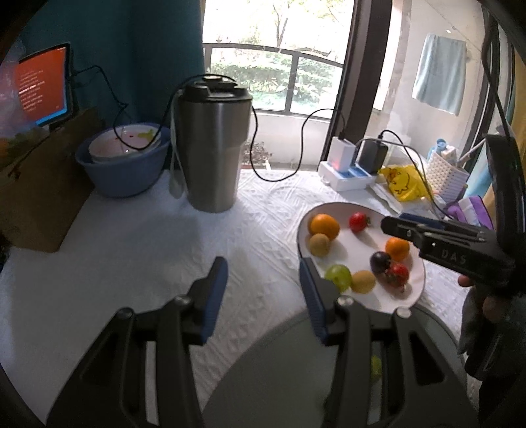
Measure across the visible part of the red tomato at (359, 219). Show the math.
Real span ≈ 2.8 cm
Edge pixels: (350, 229), (365, 214)
Span in the image = √((365 − 350)² + (229 − 214)²) = 21 px
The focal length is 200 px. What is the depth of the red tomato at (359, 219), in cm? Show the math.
Distance from the camera = focal length × real span ÷ span in the image = 200 × 2.8 ÷ 21 = 26.7 cm
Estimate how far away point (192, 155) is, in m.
0.211
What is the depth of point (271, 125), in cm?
168.3
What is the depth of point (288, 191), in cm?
33.1
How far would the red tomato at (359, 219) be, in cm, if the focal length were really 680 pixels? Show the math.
Distance from the camera = focal length × real span ÷ span in the image = 680 × 2.8 ÷ 21 = 90.7 cm
